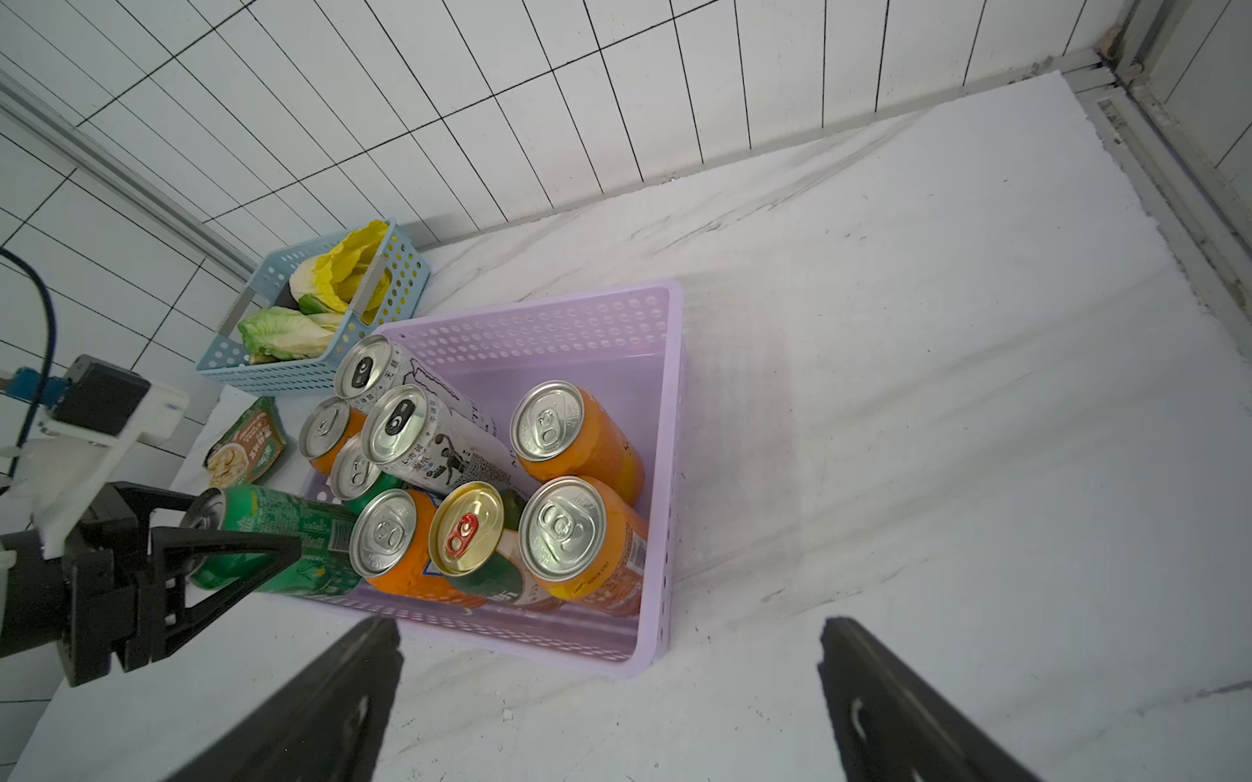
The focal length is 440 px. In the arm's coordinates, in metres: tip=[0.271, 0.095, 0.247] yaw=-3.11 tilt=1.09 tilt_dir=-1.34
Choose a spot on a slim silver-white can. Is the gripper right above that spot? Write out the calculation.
Slim silver-white can: at (428, 446)
Spot straight below the gripper: (743, 684)
Gap right in the picture ≈ -0.162 m
Gap up in the picture ≈ 0.118 m
Picture right, in the arm's axes = (cos(yaw), sin(yaw)) = (cos(-3.11), sin(-3.11)) = (-1.000, -0.032)
Picture up, in the arm's axes = (-sin(yaw), cos(yaw)) = (0.032, -1.000)
Move = gap right × picture right + gap up × picture up = -0.162 × (-1.000, -0.032) + 0.118 × (0.032, -1.000) = (0.166, -0.113) m
Target = tip + move = (0.271, 0.095) + (0.166, -0.113) = (0.437, -0.018) m
Distance to move = √(0.166² + (-0.113)²) = 0.201 m
Lined up (within 0.02 m)? 0.201 ≥ 0.02, so no
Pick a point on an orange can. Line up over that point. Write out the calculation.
Orange can: at (584, 533)
Spot straight below the gripper: (743, 684)
Gap right in the picture ≈ -0.061 m
Gap up in the picture ≈ 0.062 m
Picture right, in the arm's axes = (cos(yaw), sin(yaw)) = (cos(-3.11), sin(-3.11)) = (-1.000, -0.032)
Picture up, in the arm's axes = (-sin(yaw), cos(yaw)) = (0.032, -1.000)
Move = gap right × picture right + gap up × picture up = -0.061 × (-1.000, -0.032) + 0.062 × (0.032, -1.000) = (0.063, -0.060) m
Target = tip + move = (0.271, 0.095) + (0.063, -0.060) = (0.334, 0.035) m
Distance to move = √(0.063² + (-0.060)²) = 0.087 m
Lined up before moving (within 0.02 m)? 0.087 ≥ 0.02, so no
